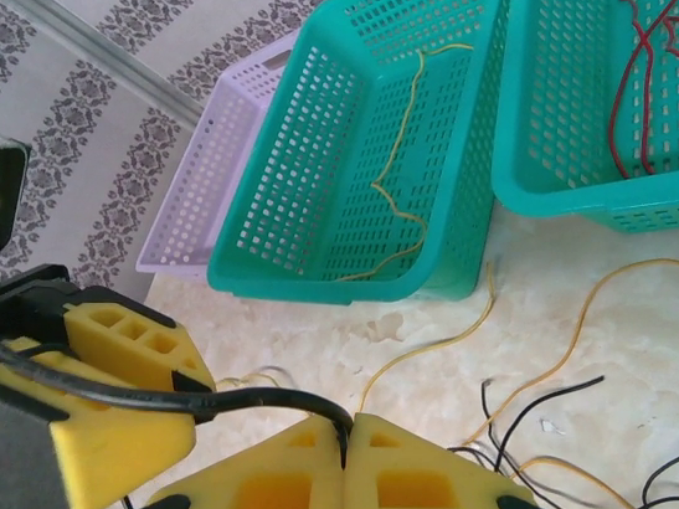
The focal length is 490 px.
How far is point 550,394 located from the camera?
31.0cm

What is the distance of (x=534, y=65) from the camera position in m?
0.310

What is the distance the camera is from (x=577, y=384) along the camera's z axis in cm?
30.1

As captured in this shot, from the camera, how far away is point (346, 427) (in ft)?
0.278

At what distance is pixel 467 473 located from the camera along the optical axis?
6.9cm

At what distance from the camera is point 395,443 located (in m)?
0.079

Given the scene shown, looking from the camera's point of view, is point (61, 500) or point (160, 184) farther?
point (160, 184)

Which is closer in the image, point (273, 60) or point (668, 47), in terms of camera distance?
point (668, 47)

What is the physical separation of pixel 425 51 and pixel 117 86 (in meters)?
0.589

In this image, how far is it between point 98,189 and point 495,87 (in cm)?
70.5

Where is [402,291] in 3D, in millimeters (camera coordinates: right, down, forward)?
(38, 22, 291)

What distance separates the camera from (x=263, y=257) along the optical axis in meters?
0.489

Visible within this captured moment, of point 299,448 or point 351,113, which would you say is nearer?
point 299,448

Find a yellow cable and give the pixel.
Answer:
[394, 206]

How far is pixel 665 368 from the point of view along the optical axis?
0.273 meters

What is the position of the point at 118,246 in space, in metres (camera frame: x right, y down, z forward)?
(-0.380, -0.014, 0.839)

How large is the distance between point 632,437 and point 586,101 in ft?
0.731

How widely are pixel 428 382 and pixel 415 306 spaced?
0.068 meters
